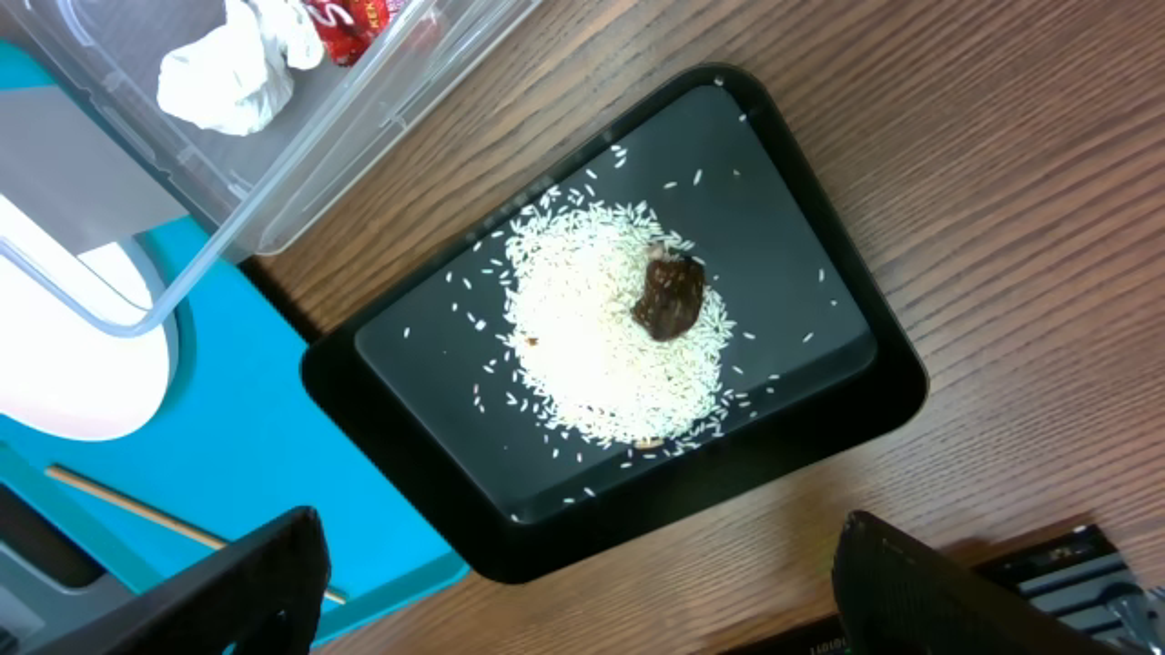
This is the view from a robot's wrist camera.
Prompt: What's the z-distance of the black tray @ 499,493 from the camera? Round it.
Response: 0.38 m

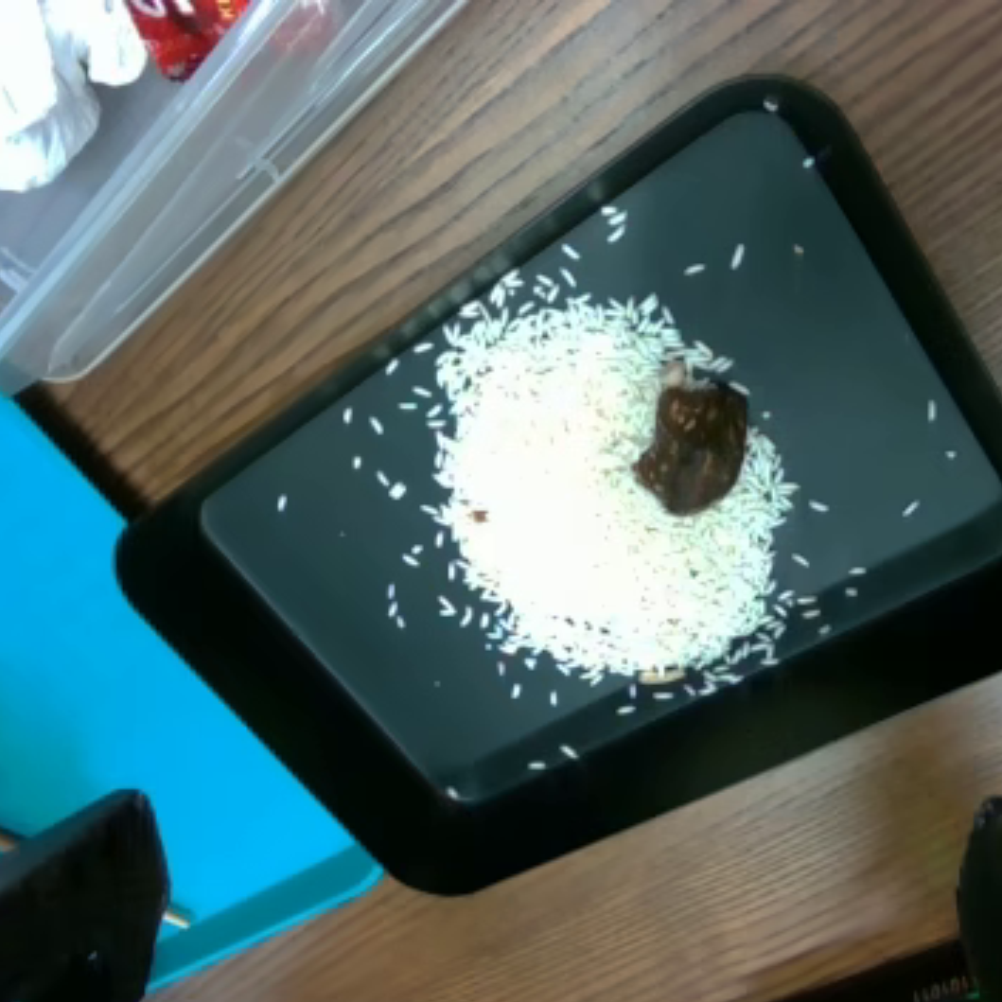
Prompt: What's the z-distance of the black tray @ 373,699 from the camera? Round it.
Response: 0.37 m

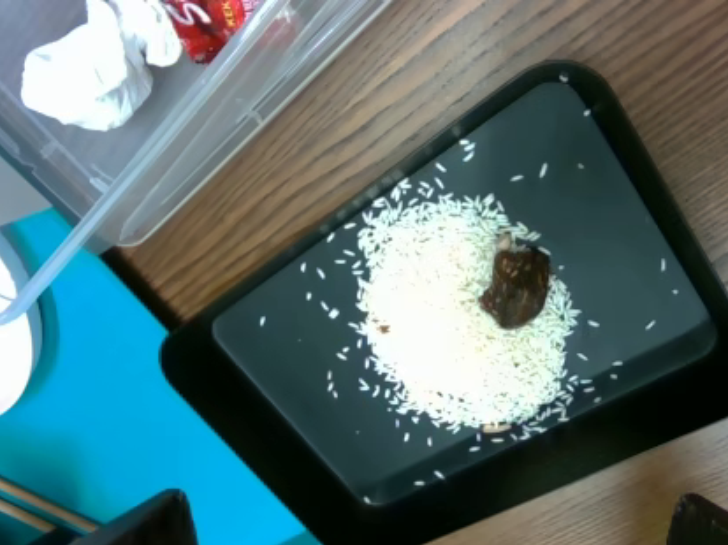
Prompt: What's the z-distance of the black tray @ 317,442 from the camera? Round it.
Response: 0.37 m

